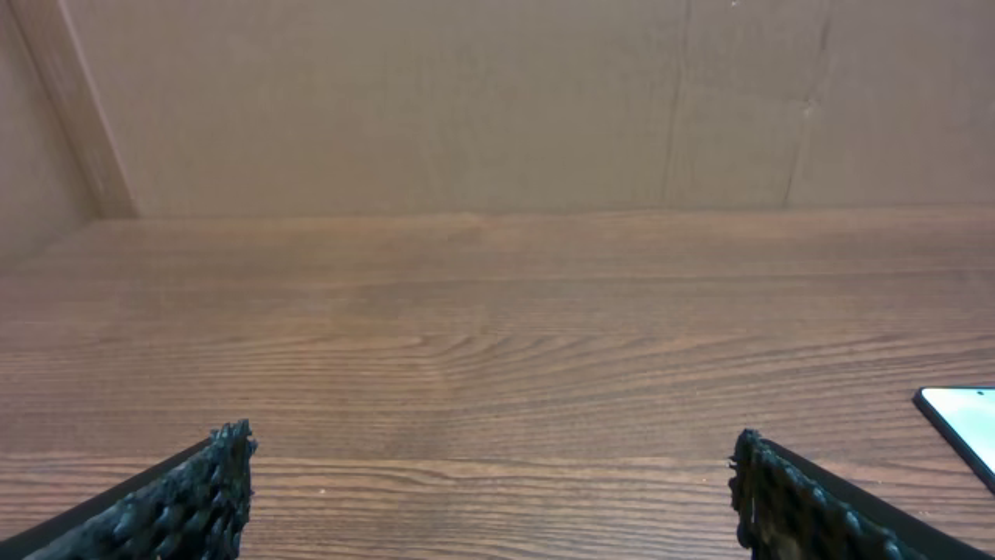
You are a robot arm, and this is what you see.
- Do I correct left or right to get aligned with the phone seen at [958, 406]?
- That's right.
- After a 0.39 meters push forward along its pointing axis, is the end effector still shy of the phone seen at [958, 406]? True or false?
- False
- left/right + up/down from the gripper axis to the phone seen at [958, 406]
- You'd move 0.284 meters to the right and 0.133 meters down.
